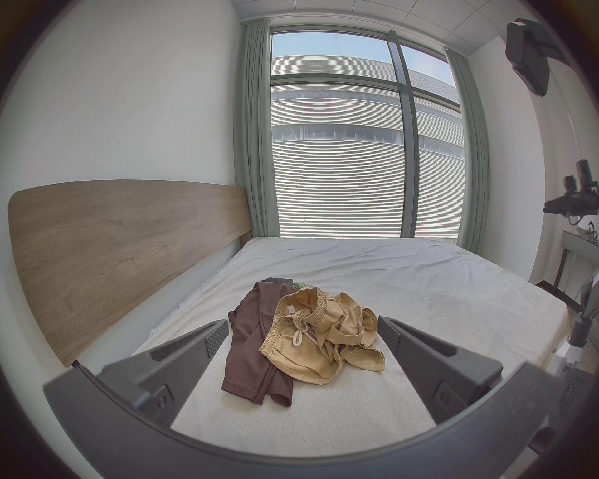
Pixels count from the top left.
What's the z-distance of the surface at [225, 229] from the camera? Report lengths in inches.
The depth is 39.7 in.
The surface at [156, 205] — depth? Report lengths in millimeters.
Close to 473 mm.
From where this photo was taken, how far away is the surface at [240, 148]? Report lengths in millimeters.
It's 1277 mm away.
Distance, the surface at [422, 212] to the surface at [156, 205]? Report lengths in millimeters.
It comes to 2065 mm.
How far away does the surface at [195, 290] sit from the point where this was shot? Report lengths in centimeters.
Close to 67.7 cm.
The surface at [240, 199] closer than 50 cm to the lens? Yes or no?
No
